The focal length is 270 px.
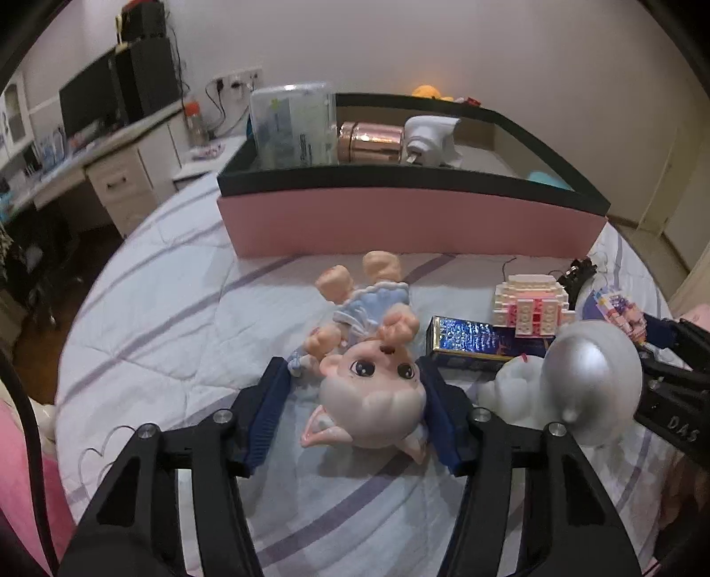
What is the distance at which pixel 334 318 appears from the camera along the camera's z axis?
0.336ft

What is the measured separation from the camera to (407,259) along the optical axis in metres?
0.160

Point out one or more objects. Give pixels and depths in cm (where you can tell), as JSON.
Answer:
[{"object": "blue box", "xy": [479, 341], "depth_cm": 11.2}, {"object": "doll", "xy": [368, 364], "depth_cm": 8.8}, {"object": "silver-white dome", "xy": [594, 377]}]

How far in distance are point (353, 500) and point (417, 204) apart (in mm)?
141

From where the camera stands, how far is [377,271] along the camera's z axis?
0.105m

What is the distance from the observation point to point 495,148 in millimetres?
284

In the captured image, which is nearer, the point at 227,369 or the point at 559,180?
the point at 227,369

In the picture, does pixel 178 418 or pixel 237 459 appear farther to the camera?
pixel 178 418

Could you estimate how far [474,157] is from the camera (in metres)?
0.267

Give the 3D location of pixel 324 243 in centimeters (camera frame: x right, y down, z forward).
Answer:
(-1.5, -2.9, 15.7)

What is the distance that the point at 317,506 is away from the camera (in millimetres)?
77

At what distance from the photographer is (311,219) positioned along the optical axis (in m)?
0.144

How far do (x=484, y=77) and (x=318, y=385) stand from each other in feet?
4.934

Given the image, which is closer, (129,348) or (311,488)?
(311,488)

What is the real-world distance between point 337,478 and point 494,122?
39.8 cm

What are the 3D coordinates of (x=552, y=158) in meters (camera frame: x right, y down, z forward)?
(0.194, -0.128, 0.184)

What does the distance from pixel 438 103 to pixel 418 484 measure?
1.205 ft

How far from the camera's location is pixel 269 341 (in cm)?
12.3
